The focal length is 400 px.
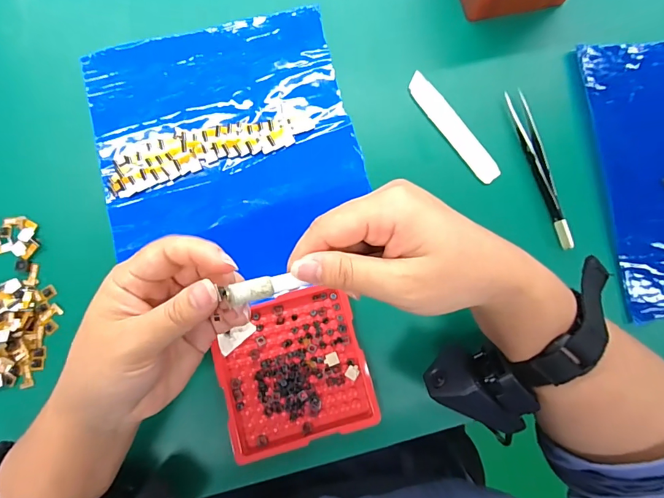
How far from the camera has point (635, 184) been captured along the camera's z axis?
316 millimetres

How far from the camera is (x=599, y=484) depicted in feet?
0.846

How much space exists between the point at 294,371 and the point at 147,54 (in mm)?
271

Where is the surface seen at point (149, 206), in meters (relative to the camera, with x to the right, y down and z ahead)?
(-0.137, -0.032, 0.292)

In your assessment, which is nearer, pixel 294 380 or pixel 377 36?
pixel 294 380

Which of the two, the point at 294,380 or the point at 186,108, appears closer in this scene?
the point at 294,380

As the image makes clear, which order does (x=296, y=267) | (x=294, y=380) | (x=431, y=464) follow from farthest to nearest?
(x=431, y=464) > (x=294, y=380) > (x=296, y=267)

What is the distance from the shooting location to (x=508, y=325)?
0.724ft

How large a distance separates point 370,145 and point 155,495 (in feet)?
0.906

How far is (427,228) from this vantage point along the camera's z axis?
0.185 metres

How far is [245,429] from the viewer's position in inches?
10.62

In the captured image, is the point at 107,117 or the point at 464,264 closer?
the point at 464,264

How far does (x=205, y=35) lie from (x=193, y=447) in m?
0.312

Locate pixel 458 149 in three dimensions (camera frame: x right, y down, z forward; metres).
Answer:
(0.100, -0.078, 0.314)

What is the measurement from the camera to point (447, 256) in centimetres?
18.8

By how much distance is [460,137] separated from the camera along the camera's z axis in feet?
1.029

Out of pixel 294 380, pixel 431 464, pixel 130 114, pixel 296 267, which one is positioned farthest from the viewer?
pixel 431 464

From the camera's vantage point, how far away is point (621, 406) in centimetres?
22.7

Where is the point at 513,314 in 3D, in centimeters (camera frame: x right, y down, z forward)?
(9.6, 3.4, 21.4)

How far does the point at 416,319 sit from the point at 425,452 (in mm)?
167

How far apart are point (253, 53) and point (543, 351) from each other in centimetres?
29.6

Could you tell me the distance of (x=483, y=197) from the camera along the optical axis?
1.021 ft

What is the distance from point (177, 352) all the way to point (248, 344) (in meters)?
0.063
